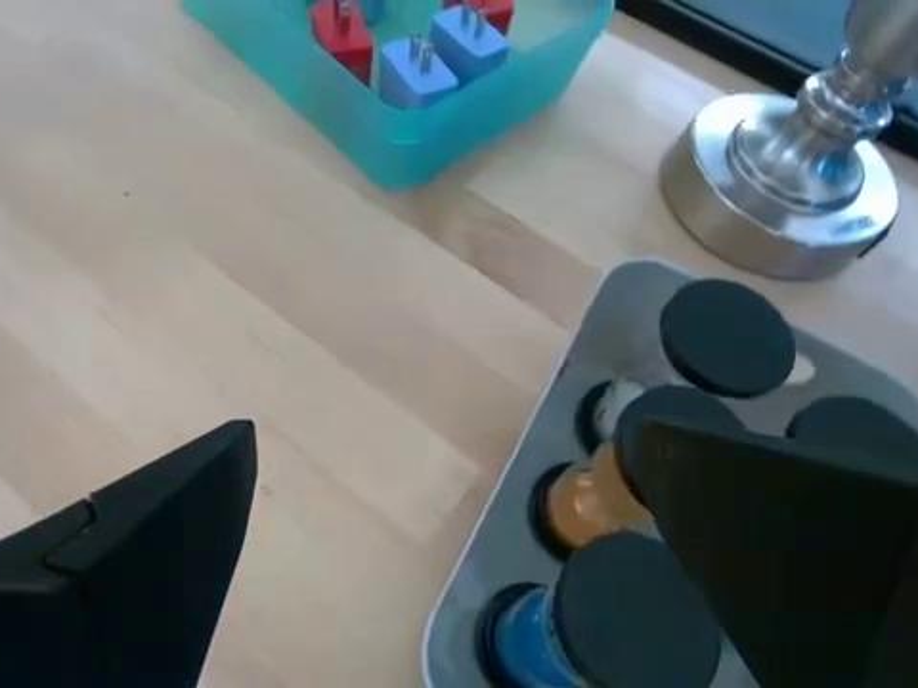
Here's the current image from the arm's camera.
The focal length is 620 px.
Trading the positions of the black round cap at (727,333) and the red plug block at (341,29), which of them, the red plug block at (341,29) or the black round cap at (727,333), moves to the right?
the red plug block
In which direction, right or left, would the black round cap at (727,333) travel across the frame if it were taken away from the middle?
right
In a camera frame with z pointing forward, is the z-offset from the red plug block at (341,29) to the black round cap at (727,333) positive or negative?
negative
